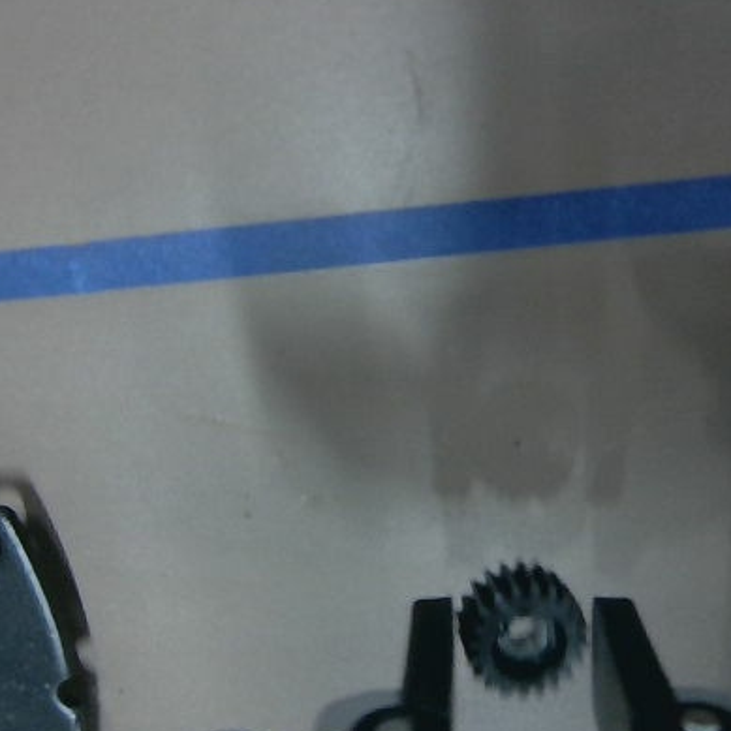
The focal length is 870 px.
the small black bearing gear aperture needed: 22 millimetres
